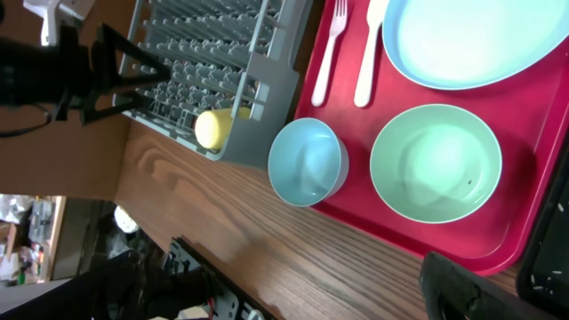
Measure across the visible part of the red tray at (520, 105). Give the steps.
Real span ≈ 30.0 cm
Edge pixels: (301, 96), (553, 164)
Span in pixels = √((553 − 301)² + (164 − 96)²) = 261 px
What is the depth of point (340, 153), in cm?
34.8
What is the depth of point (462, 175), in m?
0.302
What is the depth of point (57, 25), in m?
0.287
